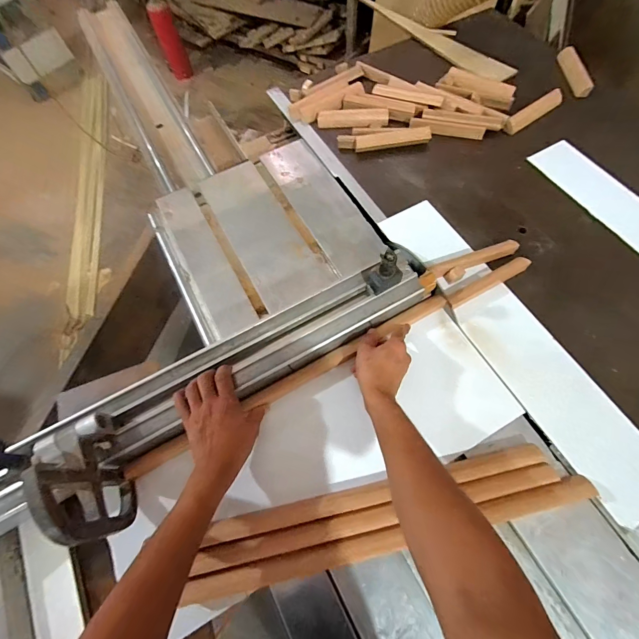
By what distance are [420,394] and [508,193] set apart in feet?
1.546

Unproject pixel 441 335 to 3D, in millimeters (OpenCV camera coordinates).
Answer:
(204, 27, 576)

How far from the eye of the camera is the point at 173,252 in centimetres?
69.4

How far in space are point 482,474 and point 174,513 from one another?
40.2 centimetres

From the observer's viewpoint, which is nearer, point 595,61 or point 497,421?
point 497,421

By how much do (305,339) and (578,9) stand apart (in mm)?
2179

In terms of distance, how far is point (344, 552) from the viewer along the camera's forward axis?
1.470 feet

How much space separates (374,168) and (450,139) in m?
0.188

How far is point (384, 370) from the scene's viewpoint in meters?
0.470

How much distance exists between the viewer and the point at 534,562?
1.480 ft

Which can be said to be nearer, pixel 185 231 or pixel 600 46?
pixel 185 231

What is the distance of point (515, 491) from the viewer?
46.3 centimetres

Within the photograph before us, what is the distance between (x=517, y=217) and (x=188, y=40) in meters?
2.468

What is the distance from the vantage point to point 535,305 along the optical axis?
636mm

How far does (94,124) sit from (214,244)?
203.4cm

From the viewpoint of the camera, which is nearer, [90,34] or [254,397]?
[254,397]

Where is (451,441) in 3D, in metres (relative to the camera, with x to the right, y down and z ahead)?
(0.199, 0.184, 0.519)

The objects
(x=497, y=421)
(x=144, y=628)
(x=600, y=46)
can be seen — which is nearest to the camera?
(x=144, y=628)

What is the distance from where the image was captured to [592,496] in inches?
18.25

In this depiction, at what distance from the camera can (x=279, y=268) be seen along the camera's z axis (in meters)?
0.661

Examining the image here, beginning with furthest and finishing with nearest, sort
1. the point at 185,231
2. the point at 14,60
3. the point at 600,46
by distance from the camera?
the point at 14,60 > the point at 600,46 > the point at 185,231

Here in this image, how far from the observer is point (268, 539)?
46.5 cm

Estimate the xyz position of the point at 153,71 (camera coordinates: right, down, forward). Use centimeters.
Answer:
(-49.8, -74.2, 103.1)
